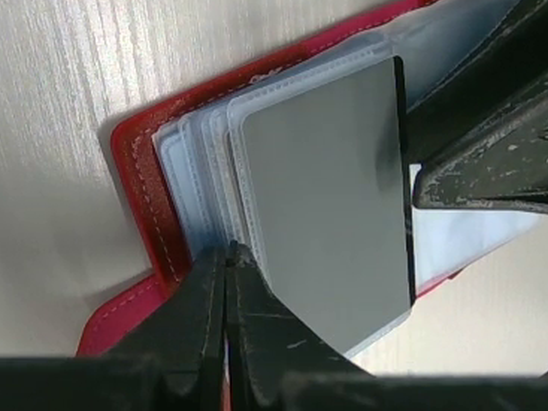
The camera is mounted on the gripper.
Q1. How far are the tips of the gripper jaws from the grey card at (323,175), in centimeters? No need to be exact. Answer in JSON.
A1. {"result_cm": 3}

